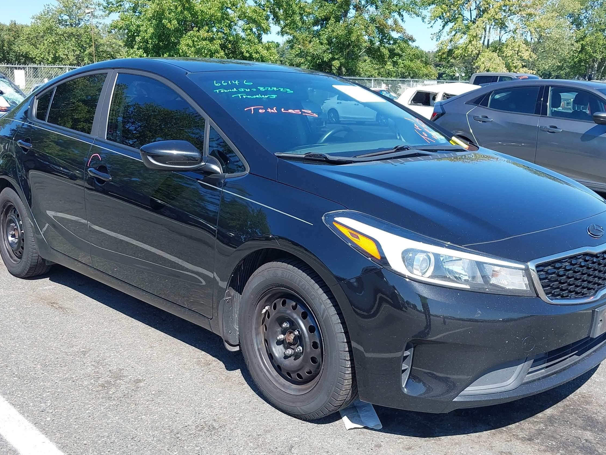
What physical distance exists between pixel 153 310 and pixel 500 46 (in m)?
48.7

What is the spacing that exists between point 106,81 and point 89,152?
498mm

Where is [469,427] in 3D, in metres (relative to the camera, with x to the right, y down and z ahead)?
(0.79, 0.94, 3.04)

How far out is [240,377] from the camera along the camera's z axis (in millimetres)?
3544

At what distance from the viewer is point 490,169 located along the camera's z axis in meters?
3.58

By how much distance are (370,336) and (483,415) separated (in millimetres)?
924

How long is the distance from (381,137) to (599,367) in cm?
183

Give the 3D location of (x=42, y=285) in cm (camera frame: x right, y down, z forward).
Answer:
(-204, 45, 515)

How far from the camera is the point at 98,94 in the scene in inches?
168

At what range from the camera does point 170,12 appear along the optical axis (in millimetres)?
29560

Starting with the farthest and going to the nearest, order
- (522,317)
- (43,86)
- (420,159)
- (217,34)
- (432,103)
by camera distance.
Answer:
1. (217,34)
2. (432,103)
3. (43,86)
4. (420,159)
5. (522,317)

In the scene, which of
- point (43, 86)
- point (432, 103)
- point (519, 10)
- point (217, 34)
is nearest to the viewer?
point (43, 86)

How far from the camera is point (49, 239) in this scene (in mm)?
4616

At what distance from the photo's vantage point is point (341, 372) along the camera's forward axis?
2765 millimetres

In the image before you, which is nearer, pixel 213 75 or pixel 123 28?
pixel 213 75

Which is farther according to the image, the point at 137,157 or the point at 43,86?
the point at 43,86

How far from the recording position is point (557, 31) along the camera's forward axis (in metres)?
59.1

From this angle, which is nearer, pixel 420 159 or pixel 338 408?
pixel 338 408

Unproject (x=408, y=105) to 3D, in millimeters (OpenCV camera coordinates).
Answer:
(3151, -3649, 19382)

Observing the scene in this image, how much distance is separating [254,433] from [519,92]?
719 cm

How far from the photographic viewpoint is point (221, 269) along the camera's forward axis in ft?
10.6

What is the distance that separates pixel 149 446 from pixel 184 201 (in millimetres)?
1233

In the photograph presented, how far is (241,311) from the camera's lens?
3.19 meters
